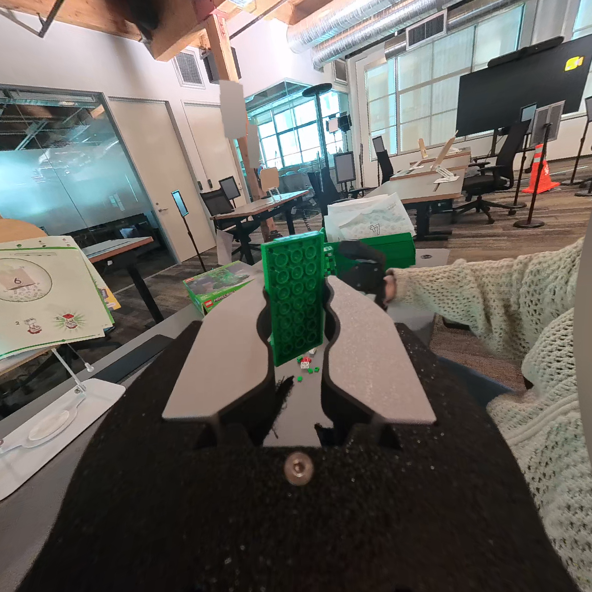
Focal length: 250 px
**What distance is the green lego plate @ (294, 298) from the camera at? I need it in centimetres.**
About 12.2 centimetres from the camera.

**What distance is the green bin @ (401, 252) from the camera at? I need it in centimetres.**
About 71.6 centimetres from the camera.

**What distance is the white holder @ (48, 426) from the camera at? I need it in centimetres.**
About 47.7 centimetres from the camera.

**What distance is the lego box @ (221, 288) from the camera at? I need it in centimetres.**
About 75.0 centimetres from the camera.

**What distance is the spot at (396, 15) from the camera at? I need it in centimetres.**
About 389.7 centimetres from the camera.

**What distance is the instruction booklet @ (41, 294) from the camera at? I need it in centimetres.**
About 43.3 centimetres from the camera.

